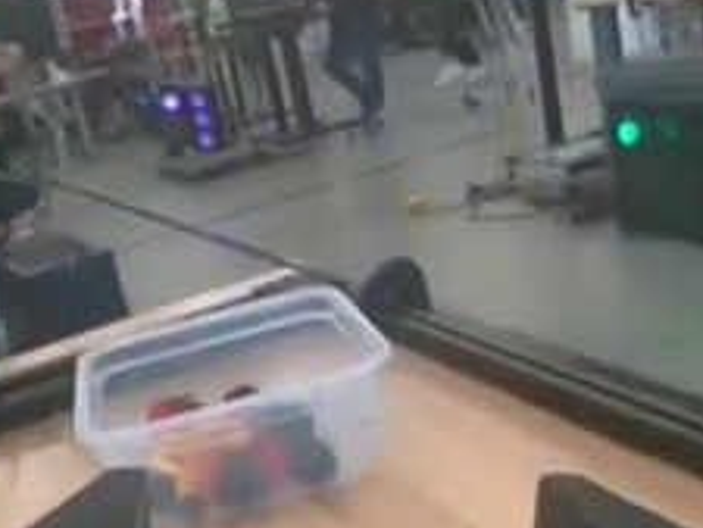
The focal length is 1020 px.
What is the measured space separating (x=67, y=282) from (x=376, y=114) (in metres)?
2.509

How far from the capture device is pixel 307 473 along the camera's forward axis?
0.529 m

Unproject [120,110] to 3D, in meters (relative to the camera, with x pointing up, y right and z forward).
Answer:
(0.721, -1.104, 4.803)

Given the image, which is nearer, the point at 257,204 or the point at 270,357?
the point at 270,357

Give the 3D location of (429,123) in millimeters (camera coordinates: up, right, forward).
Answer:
(657, 358, 4945)

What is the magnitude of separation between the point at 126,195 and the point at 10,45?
33.79 inches

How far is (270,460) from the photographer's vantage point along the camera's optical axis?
520 mm

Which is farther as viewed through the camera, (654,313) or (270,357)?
(654,313)

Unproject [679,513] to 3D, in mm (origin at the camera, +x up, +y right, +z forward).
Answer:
(-111, 144, 450)

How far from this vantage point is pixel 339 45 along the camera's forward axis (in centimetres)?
490.9

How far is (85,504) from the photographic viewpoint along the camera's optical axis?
0.093 meters

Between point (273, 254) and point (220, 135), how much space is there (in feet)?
2.946

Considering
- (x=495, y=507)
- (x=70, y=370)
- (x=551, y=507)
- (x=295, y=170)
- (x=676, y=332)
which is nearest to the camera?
(x=551, y=507)

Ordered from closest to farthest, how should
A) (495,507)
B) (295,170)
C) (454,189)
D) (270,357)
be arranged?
(495,507) < (270,357) < (454,189) < (295,170)

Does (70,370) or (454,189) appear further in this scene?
(454,189)

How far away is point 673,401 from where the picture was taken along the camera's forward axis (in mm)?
537

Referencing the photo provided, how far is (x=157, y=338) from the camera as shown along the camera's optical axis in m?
0.654

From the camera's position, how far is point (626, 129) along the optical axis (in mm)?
3785

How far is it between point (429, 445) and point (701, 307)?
271.3 cm

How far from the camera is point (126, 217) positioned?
15.100ft

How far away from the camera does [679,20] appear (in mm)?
4005

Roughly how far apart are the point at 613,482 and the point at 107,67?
4.579 meters

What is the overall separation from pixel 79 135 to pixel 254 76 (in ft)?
2.877
